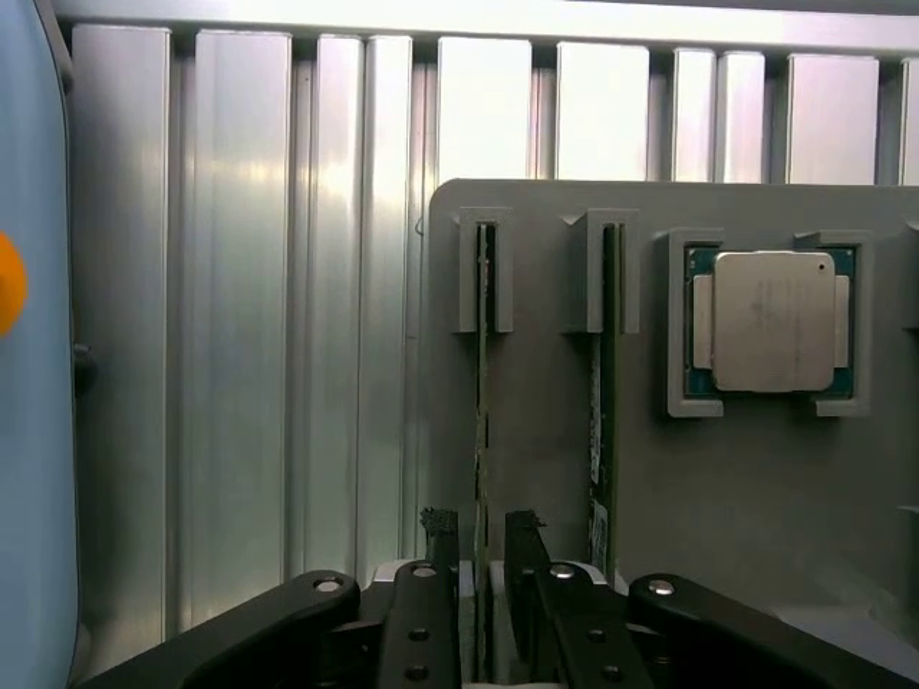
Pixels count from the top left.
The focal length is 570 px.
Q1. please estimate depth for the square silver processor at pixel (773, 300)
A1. 170 mm.

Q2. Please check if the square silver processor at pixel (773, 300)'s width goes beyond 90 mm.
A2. No.

